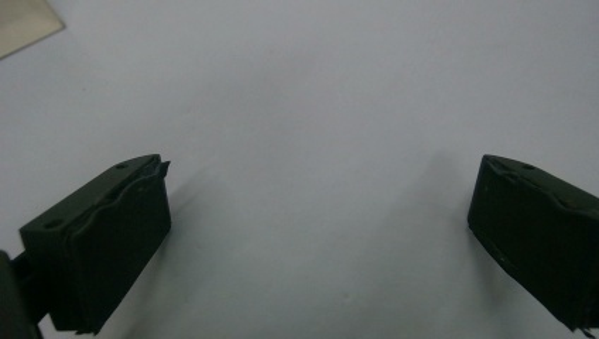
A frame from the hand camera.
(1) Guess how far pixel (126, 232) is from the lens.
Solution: approximately 6.7 cm
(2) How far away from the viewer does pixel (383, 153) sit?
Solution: approximately 10.8 cm
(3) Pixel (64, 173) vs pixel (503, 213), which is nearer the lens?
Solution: pixel (503, 213)
